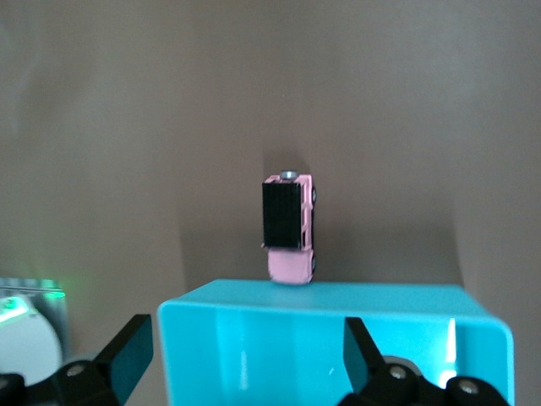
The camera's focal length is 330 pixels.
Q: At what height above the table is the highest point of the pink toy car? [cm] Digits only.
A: 4.4
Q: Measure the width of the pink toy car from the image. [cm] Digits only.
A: 5.2
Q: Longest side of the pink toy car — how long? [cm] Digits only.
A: 12.8
